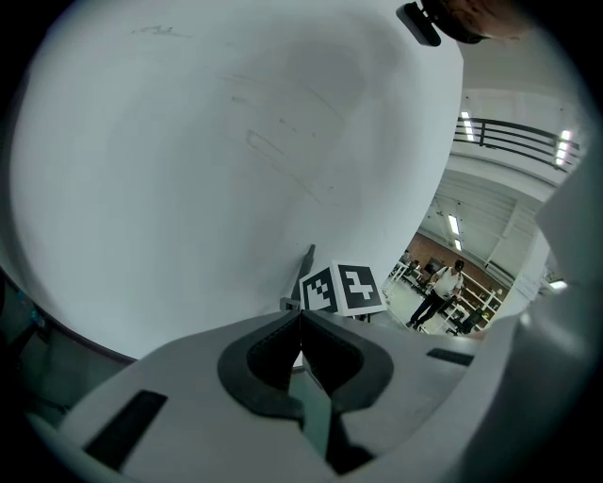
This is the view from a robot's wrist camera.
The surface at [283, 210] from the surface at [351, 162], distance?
The distance is about 171mm.
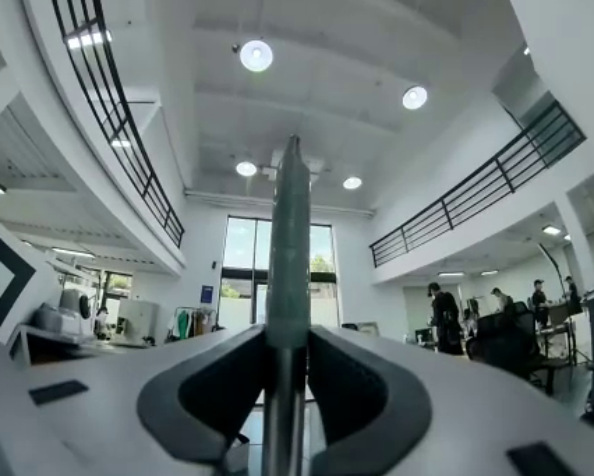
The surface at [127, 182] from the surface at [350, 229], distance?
The distance is about 6682mm.
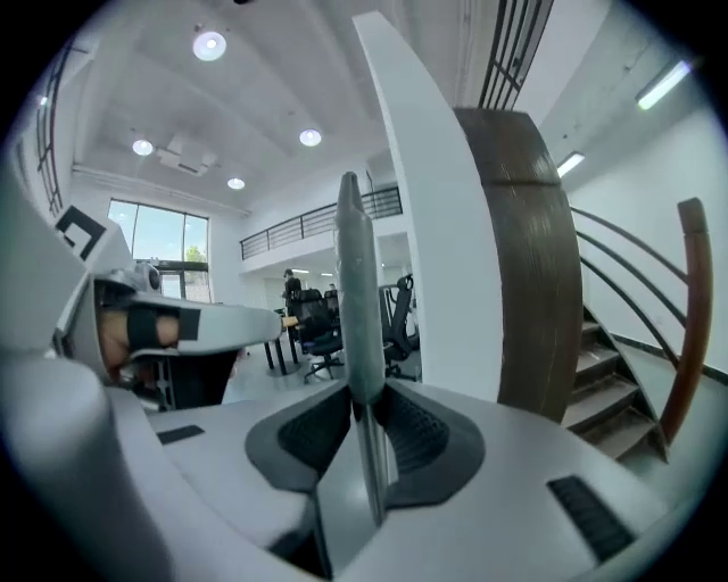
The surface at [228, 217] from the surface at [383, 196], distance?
The distance is about 6141mm.
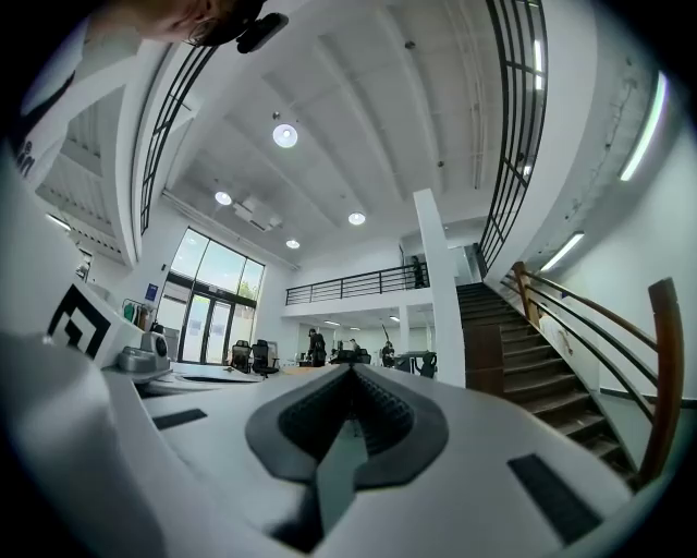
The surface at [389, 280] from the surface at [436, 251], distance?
The distance is about 4888mm.
